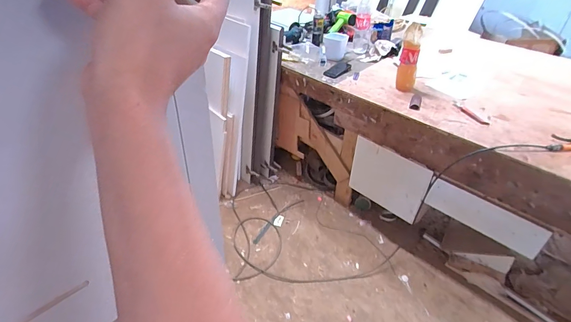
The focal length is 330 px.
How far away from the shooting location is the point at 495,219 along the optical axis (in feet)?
4.527

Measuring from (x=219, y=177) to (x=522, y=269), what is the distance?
1846mm

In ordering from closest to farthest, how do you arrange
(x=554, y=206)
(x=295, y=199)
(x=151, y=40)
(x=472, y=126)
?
(x=151, y=40), (x=554, y=206), (x=472, y=126), (x=295, y=199)

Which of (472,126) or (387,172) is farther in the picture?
(387,172)

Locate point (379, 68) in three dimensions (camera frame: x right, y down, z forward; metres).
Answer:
(0.550, -0.542, 1.948)

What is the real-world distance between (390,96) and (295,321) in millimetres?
1196

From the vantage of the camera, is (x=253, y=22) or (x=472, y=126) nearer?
(x=472, y=126)

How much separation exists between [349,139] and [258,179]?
2.652 feet

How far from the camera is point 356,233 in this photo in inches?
80.58

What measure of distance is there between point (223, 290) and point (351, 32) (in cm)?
233.0

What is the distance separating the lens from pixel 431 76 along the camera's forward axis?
190.4 cm

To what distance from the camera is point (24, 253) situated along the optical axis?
33.0 centimetres

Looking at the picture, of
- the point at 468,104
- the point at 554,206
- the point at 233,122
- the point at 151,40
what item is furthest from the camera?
the point at 233,122

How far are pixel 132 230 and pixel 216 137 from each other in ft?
5.835

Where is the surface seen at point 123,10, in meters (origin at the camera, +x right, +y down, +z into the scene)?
(-0.093, -0.086, 0.190)

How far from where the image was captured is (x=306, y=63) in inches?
79.36

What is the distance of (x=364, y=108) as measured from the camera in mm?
1666

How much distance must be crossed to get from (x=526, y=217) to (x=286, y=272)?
115.8cm

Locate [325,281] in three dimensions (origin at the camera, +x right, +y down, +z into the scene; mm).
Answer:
(213, 647, 1789)

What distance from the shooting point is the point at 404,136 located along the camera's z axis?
1.591m

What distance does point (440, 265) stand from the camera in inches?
74.77

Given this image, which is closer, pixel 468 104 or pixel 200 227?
pixel 200 227

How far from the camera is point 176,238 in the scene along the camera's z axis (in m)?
0.193
